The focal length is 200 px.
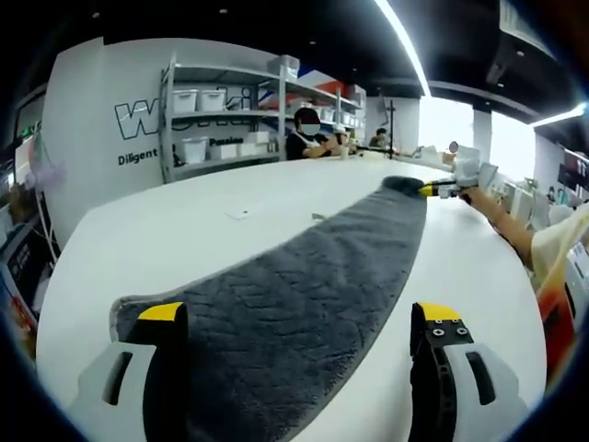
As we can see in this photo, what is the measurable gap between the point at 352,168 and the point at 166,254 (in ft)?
3.184

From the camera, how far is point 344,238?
0.277 m

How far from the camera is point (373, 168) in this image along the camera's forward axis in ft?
3.402

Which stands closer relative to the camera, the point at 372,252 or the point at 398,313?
the point at 398,313

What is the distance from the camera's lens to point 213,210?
41.6 cm

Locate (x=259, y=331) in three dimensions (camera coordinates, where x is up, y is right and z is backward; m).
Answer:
(-0.086, -0.030, -0.132)

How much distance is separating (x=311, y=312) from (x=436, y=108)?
21.463ft

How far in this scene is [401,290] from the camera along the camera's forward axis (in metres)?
0.186

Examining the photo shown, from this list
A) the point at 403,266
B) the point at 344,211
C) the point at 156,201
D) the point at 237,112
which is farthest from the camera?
the point at 237,112

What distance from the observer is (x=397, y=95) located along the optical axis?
4.569 m

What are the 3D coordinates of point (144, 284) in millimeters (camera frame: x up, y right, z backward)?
(-81, -195, -180)

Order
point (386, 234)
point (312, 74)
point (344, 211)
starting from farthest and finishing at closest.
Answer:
point (312, 74) > point (344, 211) > point (386, 234)

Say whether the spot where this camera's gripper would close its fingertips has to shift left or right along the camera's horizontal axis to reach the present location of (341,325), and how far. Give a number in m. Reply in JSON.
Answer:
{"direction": "right", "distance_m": 0.038}

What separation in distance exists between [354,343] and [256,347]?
7.3 cm

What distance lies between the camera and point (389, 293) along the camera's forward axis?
17.2 centimetres

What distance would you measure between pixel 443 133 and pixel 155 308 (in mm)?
6427

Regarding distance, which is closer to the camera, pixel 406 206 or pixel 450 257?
pixel 450 257

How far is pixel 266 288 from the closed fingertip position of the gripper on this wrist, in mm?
64

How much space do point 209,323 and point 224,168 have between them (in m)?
2.770

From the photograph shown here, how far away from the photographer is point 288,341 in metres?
0.125

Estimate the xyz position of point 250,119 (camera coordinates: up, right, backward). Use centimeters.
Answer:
(158.5, -74.0, -269.5)

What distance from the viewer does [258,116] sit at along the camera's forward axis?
2.676m

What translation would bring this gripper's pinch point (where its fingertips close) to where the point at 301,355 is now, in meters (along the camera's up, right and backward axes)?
(-0.044, 0.005, 0.011)

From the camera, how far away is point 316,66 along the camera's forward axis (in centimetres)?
344.3

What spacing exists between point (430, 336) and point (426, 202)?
51.1 cm

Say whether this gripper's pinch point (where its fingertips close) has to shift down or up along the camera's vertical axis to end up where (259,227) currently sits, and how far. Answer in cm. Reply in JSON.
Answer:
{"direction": "up", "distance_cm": 3.8}

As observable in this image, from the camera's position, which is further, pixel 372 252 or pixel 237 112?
pixel 237 112
